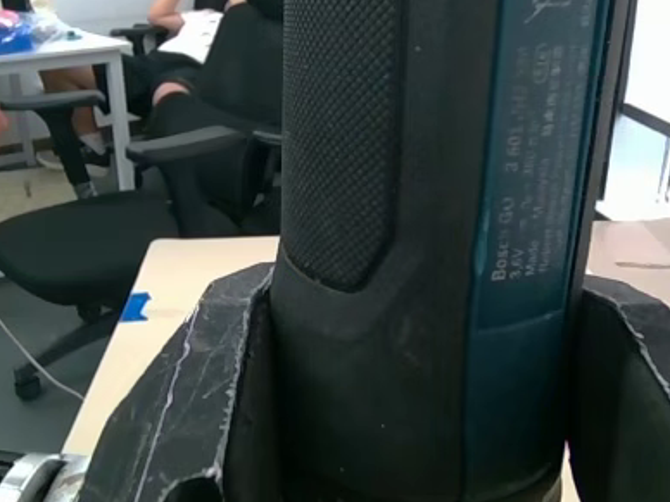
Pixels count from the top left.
Q: If you stretched a string from pixel 537,435 straight to pixel 349,426, how long would it be, in mm? Number only.
A: 22
Q: Depth of the screwdriver seen at 455,145 from the viewer, in mm? Number only.
A: 59
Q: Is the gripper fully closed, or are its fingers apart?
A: The gripper's fingers are apart, with an object between them.
Q: What's the distance between the screwdriver seen at 455,145 and pixel 627,463, in mm? Number only.
A: 38
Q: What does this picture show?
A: A close-up from a gripper's camera shows a black and teal Bosch power tool between two black fingers, with a light tabletop, office chairs and seated people in the background.
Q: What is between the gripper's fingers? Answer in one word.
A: Screwdriver
Q: Where along the depth axis is pixel 311,121, counting from the camera, in mm? Number only.
A: 67
